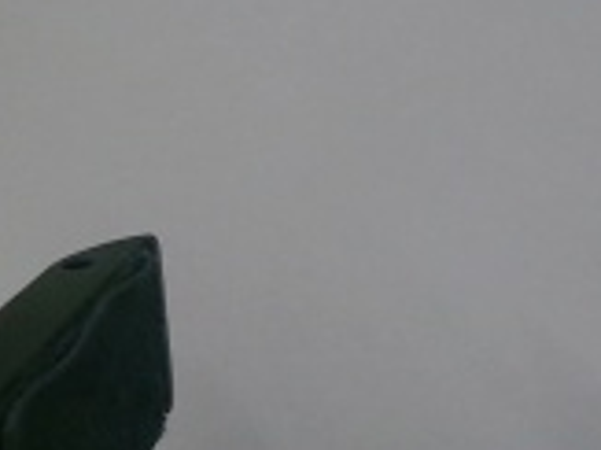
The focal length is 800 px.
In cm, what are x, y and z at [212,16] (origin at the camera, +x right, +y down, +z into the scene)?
(-2.6, -6.3, 24.8)

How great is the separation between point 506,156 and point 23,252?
0.12m

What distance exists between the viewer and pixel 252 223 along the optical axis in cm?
19.0

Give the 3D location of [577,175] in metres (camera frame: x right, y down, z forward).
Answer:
(0.078, -0.014, 0.216)

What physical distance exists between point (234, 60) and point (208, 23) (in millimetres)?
19

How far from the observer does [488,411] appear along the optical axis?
0.16 metres

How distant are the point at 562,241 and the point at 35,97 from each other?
13.8cm

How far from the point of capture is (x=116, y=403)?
0.266ft

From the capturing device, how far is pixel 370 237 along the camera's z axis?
0.627ft

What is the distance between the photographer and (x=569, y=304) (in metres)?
0.18

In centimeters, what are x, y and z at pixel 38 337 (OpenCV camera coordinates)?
(-2.2, 1.0, 7.3)

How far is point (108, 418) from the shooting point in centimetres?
8.0

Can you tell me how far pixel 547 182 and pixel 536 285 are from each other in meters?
0.04

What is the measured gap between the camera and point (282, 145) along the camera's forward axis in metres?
0.21

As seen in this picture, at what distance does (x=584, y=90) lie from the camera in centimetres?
24.6

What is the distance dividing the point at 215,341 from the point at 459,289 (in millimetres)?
57

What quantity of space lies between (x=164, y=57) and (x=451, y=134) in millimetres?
83

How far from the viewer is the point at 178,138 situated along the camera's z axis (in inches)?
8.17
